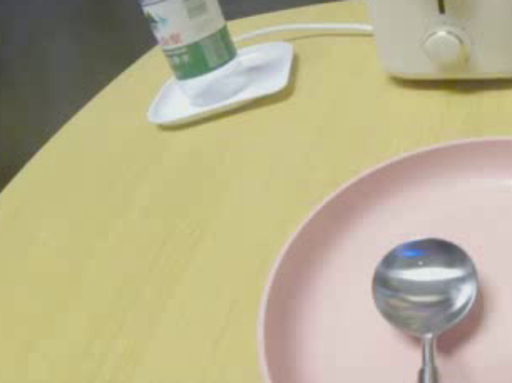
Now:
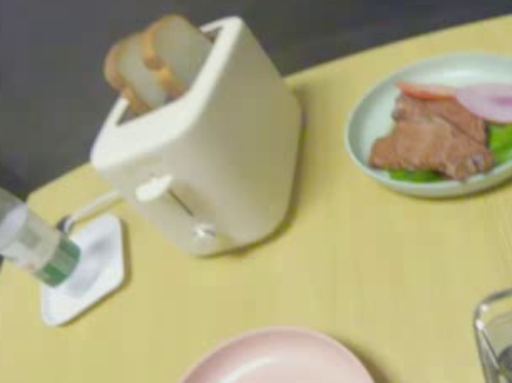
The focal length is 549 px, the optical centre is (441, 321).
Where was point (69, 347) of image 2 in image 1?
[168, 151]
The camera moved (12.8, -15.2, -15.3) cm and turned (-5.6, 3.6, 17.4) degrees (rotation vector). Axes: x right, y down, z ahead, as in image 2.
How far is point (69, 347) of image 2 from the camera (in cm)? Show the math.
Same point in image 1: (168, 151)
Lens distortion: too large to triangulate
Depth by eye ≈ 52.6 cm
